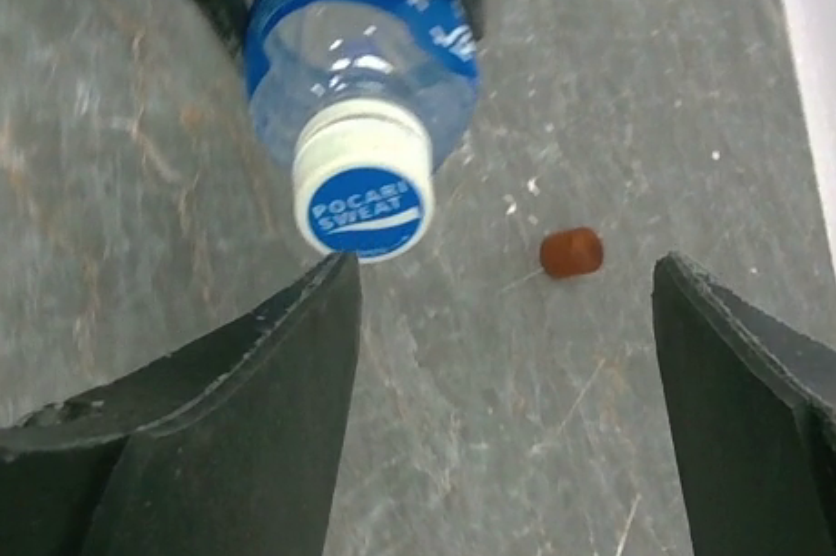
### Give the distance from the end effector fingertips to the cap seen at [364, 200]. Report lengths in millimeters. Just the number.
35

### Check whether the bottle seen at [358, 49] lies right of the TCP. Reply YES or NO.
NO

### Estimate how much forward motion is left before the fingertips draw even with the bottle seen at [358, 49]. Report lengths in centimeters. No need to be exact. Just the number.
6

